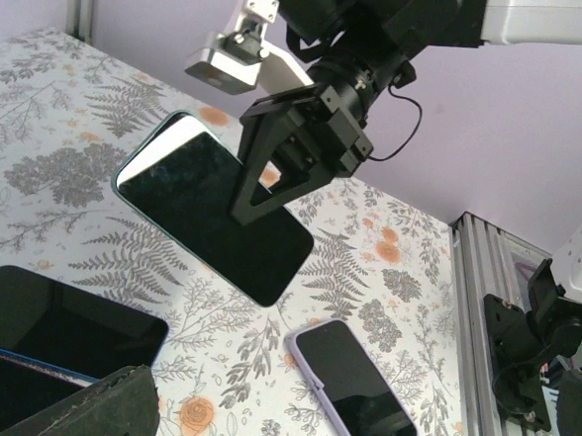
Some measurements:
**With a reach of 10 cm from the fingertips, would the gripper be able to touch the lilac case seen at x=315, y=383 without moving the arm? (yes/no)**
no

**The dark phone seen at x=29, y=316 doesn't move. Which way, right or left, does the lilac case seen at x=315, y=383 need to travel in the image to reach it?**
left

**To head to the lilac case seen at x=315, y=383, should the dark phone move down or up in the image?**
down

